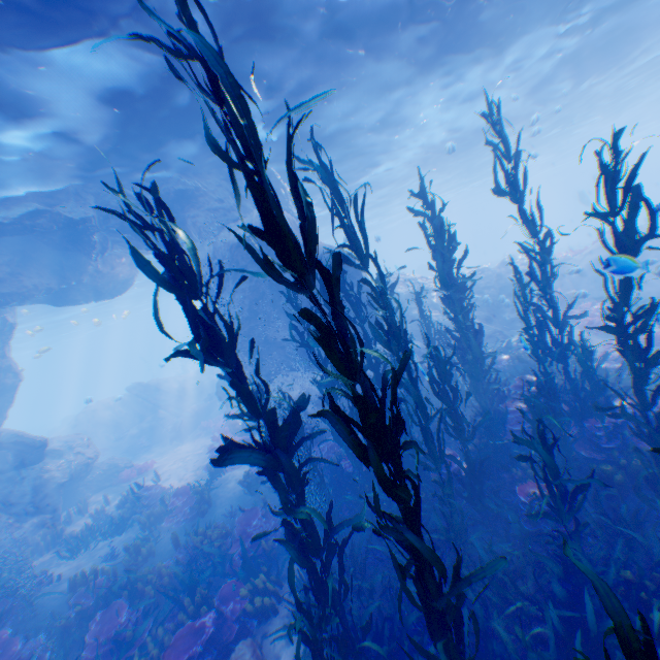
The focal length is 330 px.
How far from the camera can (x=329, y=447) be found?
1112 centimetres

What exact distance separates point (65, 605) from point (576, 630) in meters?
12.1

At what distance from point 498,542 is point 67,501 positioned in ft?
62.8

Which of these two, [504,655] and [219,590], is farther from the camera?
[219,590]

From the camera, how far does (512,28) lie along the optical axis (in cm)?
1184

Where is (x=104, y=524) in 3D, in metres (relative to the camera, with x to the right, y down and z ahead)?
(-9.36, 8.08, 13.71)

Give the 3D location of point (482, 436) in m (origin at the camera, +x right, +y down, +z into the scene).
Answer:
(4.09, 2.87, 8.88)

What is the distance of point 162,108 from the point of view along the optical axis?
32.0 feet

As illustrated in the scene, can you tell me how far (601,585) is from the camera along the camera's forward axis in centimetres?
198

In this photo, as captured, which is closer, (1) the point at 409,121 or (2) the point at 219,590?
(2) the point at 219,590

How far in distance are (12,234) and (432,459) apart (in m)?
15.3

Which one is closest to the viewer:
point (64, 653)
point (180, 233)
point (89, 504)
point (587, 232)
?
point (180, 233)

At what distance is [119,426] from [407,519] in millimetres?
29989

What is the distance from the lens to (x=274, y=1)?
7566mm

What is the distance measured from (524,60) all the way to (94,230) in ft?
63.9

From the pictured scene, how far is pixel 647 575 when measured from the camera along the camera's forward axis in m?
5.05

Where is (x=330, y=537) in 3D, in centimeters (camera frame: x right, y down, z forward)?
(1, 288, 457)

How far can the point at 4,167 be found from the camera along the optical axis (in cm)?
992

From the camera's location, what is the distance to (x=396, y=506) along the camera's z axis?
7.92m

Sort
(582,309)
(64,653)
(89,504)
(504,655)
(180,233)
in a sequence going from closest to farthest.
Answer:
1. (180,233)
2. (504,655)
3. (64,653)
4. (89,504)
5. (582,309)

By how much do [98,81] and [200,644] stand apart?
12875mm

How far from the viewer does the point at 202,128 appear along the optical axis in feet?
37.4

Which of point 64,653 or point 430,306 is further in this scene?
point 430,306
